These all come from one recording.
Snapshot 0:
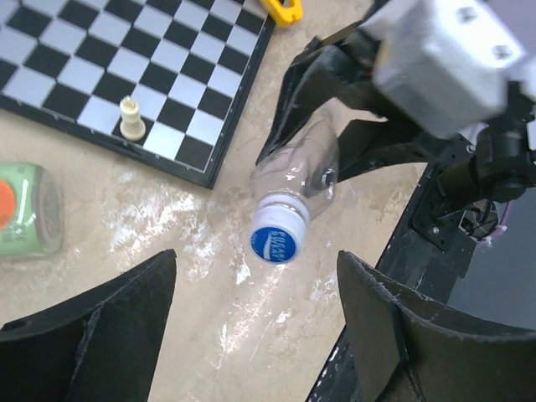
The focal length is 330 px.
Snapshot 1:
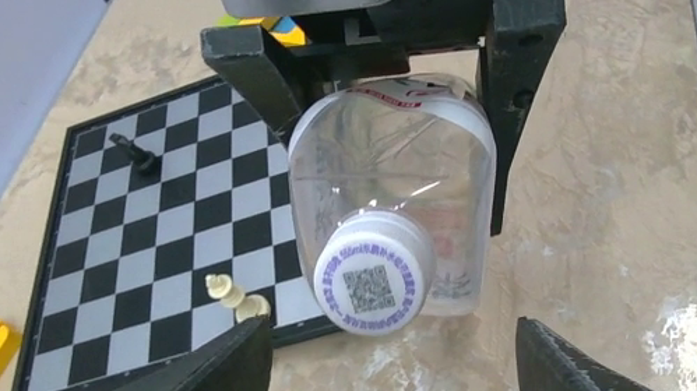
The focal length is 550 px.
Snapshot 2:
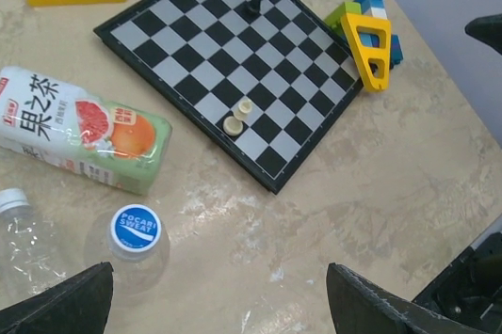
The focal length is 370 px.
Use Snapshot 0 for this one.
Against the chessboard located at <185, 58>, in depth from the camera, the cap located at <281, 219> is closer.
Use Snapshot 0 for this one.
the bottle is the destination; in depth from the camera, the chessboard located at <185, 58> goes closer
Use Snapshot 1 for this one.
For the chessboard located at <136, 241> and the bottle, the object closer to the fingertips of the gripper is the bottle.
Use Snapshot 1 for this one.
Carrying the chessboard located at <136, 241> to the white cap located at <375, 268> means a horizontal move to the right in the frame.
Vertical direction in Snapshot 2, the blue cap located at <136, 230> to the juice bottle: up.
